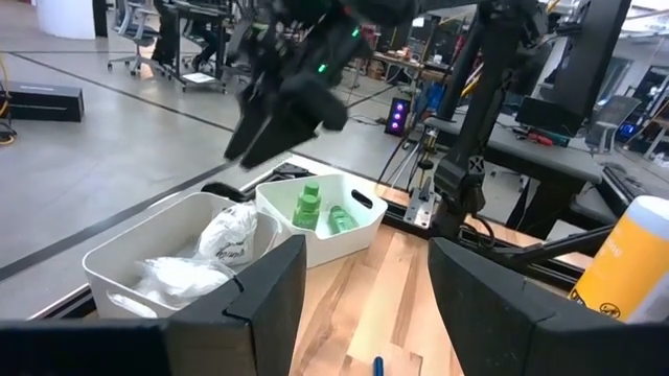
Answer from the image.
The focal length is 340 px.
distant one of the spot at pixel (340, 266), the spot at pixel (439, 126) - The spot at pixel (439, 126)
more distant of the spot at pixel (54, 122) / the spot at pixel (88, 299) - The spot at pixel (54, 122)
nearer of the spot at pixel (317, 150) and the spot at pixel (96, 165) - The spot at pixel (96, 165)
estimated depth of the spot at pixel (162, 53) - 4.00 metres
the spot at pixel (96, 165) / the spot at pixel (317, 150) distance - 1.73 metres
